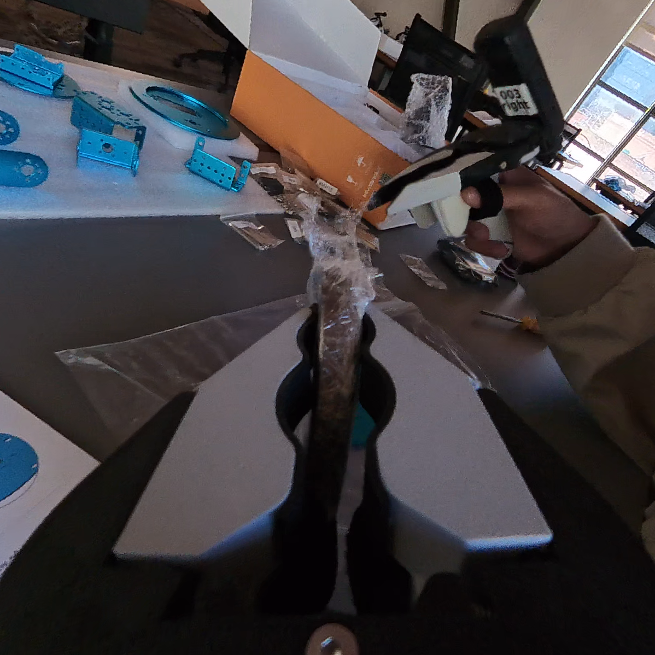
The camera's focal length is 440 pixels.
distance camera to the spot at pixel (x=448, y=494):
7.1 centimetres
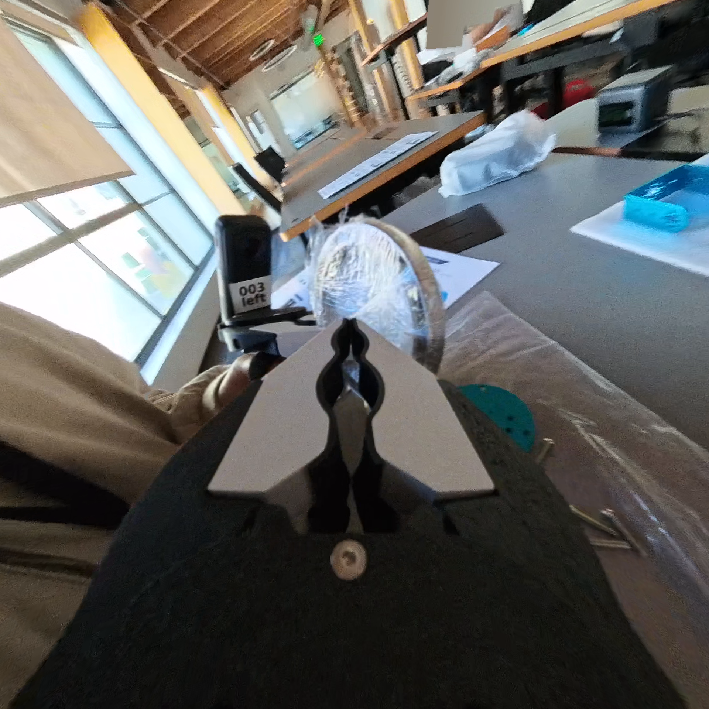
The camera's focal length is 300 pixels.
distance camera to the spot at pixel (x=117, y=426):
26.2 centimetres
